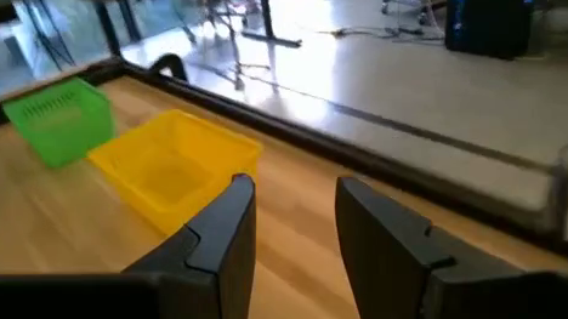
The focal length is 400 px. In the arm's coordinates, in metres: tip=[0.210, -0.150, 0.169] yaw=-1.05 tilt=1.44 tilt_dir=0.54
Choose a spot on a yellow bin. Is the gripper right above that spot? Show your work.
Yellow bin: at (171, 161)
Going straight down, the gripper lands: below the image
Gap right in the image ~ -0.145 m
Gap up in the image ~ 0.296 m
Image right, in the arm's axes = (cos(yaw), sin(yaw)) = (cos(-1.05), sin(-1.05)) = (0.498, -0.867)
Image up, in the arm's axes = (-sin(yaw), cos(yaw)) = (0.867, 0.498)
Move = gap right * image right + gap up * image up = -0.145 * (0.498, -0.867) + 0.296 * (0.867, 0.498) = (0.184, 0.273) m
New position = tip + move = (0.210, -0.150) + (0.184, 0.273) = (0.394, 0.123) m
Distance to move = sqrt(0.184**2 + 0.273**2) = 0.329 m
Lined up (within 0.02 m)? 0.329 >= 0.02, so no
